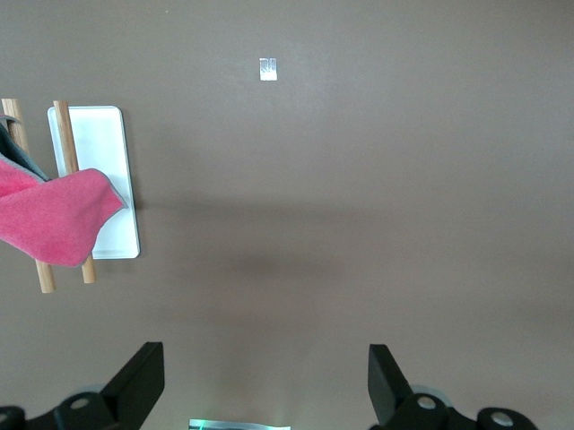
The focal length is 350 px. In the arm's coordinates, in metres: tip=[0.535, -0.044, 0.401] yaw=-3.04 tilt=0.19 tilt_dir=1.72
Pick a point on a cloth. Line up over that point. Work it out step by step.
Cloth: at (52, 219)
Where the gripper would land: (280, 188)
Gap right in the image: about -0.268 m
Gap up in the image: about -0.001 m
Image right, in the arm's axes = (cos(yaw), sin(yaw)) = (cos(-3.04), sin(-3.04)) = (-0.995, -0.101)
Image up, in the arm's axes = (-sin(yaw), cos(yaw)) = (0.101, -0.995)
Move = gap right * image right + gap up * image up = -0.268 * (-0.995, -0.101) + (-0.001) * (0.101, -0.995) = (0.267, 0.028) m
Goal = tip + move = (0.535, -0.044) + (0.267, 0.028) = (0.802, -0.016) m
Length of the move = sqrt(0.267^2 + 0.028^2) = 0.268 m
Lined up to begin with (within 0.02 m)? 0.268 >= 0.02, so no
